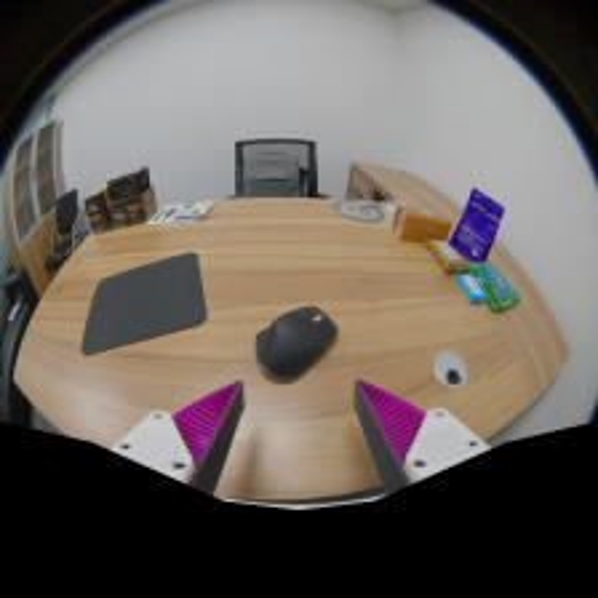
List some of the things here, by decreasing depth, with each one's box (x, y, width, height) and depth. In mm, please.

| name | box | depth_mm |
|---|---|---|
| black office chair | [235, 139, 91, 59] | 970 |
| brown and black box | [107, 184, 51, 43] | 539 |
| orange cardboard box | [392, 206, 62, 37] | 520 |
| blue packet | [448, 190, 57, 72] | 487 |
| blue packet | [457, 275, 29, 29] | 387 |
| black mouse pad | [83, 254, 125, 101] | 357 |
| black computer mouse | [254, 307, 82, 72] | 263 |

